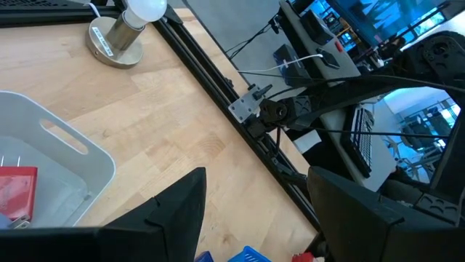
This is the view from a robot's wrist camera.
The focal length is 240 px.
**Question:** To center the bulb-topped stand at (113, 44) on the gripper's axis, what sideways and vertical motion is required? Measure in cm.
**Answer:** Move the gripper 22.5 cm to the left and 6.3 cm up.

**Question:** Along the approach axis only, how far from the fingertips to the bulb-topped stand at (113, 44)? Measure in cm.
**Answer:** That'd be 34.5 cm.

